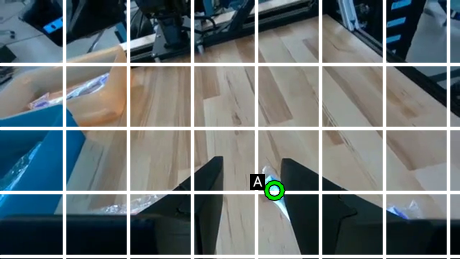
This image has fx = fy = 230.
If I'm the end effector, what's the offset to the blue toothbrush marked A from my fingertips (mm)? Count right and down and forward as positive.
(36, 91, 119)

